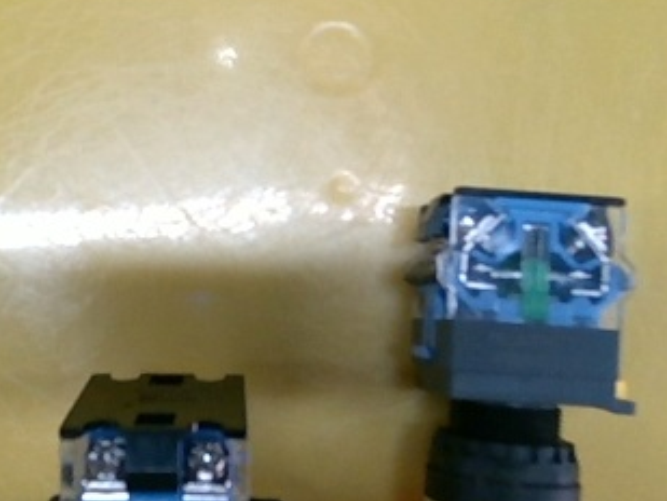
From this vantage point, how far off is the spot at <471, 407> (cm)?
Answer: about 16.5cm
How far off is the spot at <346, 169> from the spot at <557, 258> (cm)?
Answer: about 4.9cm
Of the spot at <665, 109> and the spot at <557, 258>, which has the smaller depth?
Answer: the spot at <557, 258>
Which is farther out, the spot at <560, 242> or the spot at <406, 124>?
Answer: the spot at <406, 124>
Camera distance of the spot at <404, 264> (cm)?
Answer: about 18.8cm
Depth estimate for the spot at <346, 169>, please. Answer in cm.
Answer: about 18.6cm
What's the spatial distance between the spot at <560, 242> and the spot at <406, 124> (cm)?
Answer: about 4.5cm
